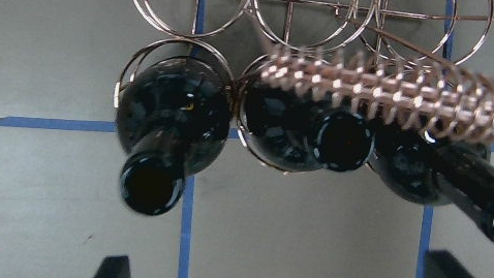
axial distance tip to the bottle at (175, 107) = 118mm.
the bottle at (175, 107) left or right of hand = Left.
